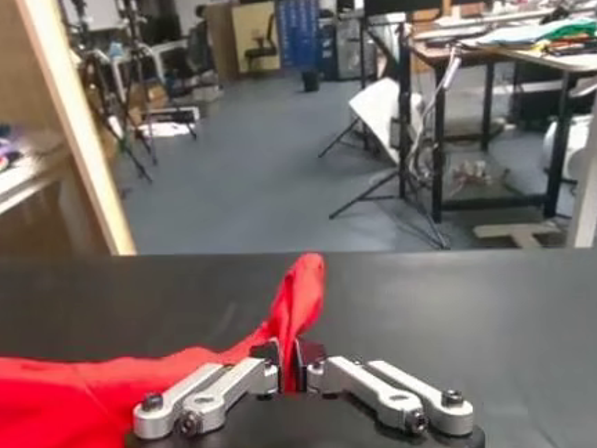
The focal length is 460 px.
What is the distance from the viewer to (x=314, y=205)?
255.0cm

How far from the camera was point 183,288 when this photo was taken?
0.43 meters

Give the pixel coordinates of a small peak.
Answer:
(297,299)

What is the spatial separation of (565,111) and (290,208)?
1.34 m

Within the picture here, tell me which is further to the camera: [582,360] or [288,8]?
[288,8]

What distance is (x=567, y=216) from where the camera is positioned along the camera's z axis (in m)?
2.07

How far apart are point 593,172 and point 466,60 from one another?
0.71 metres

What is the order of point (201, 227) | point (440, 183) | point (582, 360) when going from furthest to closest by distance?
point (201, 227)
point (440, 183)
point (582, 360)

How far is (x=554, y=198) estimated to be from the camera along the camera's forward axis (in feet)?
6.75

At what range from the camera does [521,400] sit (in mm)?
280

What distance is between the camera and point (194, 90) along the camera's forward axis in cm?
563.1

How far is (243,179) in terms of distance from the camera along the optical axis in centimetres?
309.5

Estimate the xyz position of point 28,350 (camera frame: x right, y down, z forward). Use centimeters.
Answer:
(-23.1, 10.8, 36.8)

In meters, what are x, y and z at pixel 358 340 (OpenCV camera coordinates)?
(0.044, 0.087, 0.341)

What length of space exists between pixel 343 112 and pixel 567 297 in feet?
13.61

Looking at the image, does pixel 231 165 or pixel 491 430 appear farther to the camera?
pixel 231 165

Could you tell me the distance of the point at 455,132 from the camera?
3239 mm

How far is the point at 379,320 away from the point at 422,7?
5.585ft
